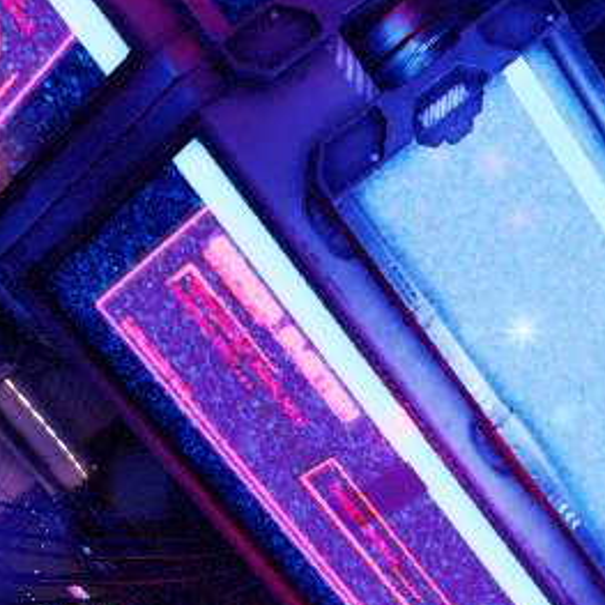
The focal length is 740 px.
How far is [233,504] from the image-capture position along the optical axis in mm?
4480

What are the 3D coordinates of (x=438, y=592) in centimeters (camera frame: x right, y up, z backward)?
(84, -179, -429)

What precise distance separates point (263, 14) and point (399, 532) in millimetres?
2843

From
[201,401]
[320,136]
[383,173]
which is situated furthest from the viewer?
[201,401]

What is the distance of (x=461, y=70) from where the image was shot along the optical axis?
385cm

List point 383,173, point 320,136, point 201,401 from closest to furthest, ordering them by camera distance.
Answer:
point 383,173
point 320,136
point 201,401

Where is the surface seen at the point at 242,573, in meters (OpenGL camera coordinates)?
(-0.47, -2.17, -5.58)

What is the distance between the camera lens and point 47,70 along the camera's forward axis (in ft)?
13.1

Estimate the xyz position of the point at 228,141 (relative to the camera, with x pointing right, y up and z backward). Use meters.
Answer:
(-0.36, 0.76, -3.82)

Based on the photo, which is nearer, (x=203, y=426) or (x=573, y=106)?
(x=573, y=106)

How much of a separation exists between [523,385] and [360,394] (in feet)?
2.87

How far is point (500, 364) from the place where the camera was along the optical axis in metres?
3.83

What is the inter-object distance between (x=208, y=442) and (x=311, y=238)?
1.42m

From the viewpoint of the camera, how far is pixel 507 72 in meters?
3.97

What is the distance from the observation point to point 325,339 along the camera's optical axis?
4024mm

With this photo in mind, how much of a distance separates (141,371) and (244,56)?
1840 mm

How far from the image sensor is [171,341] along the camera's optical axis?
426 centimetres

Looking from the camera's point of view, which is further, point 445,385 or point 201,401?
point 201,401

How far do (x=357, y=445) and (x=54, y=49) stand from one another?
2.60 meters

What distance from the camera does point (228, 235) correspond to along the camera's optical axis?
13.1 feet

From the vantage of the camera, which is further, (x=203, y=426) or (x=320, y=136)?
(x=203, y=426)

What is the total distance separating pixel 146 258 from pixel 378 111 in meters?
1.47

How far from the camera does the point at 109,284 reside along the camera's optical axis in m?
4.26
